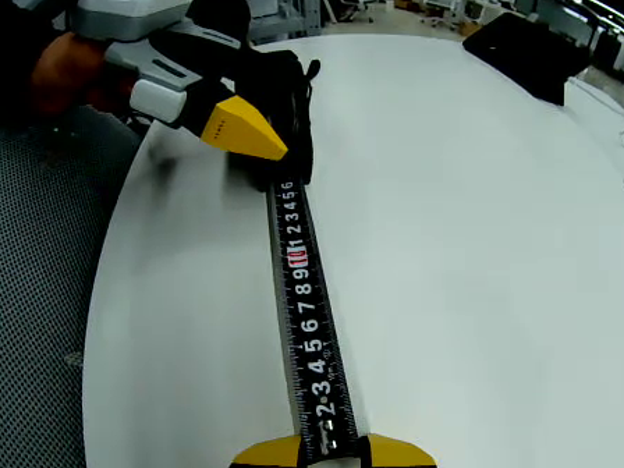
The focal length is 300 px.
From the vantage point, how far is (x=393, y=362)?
0.423ft

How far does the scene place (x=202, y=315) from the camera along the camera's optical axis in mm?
153

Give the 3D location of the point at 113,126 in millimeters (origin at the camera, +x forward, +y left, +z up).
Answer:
(268, 226, 136)

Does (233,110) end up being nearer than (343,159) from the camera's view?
Yes

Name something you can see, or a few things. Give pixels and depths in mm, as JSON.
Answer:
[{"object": "blade", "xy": [301, 298], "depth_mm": 132}]

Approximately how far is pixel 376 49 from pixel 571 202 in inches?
14.31

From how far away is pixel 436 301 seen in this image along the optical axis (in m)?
0.146

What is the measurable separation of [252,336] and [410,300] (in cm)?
8.6

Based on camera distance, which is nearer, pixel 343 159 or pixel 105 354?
pixel 105 354

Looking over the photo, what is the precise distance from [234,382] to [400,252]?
0.382ft

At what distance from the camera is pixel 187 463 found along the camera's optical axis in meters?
0.104

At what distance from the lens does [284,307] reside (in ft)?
0.428

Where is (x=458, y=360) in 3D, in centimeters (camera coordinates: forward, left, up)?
(12.6, -7.4, -6.2)

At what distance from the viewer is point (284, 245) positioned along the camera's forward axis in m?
0.156

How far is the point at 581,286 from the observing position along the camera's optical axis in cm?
14.2

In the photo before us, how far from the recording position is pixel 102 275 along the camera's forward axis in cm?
18.0

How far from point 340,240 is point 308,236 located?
0.077 ft
